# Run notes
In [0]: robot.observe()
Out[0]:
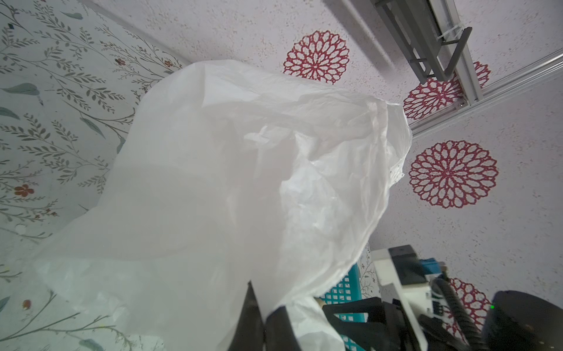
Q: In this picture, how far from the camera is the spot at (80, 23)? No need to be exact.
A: Depth: 34cm.
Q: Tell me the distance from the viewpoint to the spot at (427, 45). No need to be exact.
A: That's 34cm.
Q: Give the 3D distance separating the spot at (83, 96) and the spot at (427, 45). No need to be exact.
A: Roughly 57cm.
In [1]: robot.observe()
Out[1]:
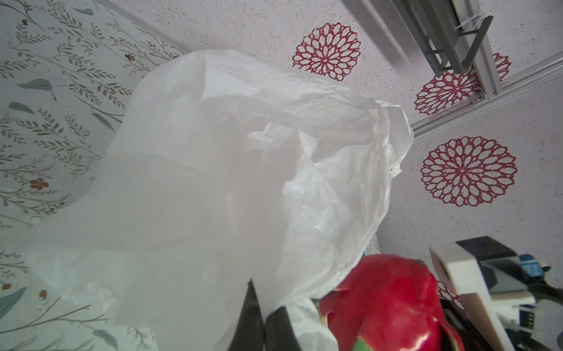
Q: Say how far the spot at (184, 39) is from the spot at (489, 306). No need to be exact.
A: 60cm
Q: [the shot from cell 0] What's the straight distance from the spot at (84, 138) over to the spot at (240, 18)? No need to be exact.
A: About 36cm apart.
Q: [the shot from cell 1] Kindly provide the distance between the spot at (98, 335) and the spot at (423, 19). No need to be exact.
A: About 61cm apart.
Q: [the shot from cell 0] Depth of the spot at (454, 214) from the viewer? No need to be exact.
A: 59cm.
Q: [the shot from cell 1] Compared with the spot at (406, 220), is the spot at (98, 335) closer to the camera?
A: yes
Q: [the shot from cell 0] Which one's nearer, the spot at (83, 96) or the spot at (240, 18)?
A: The spot at (83, 96), it seems.
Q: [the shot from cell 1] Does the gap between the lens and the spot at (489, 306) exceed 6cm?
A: yes
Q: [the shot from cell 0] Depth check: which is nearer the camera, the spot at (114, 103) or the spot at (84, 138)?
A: Closer: the spot at (84, 138)
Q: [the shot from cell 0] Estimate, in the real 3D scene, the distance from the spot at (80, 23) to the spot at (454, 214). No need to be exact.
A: approx 99cm
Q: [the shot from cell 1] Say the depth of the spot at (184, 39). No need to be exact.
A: That's 45cm.
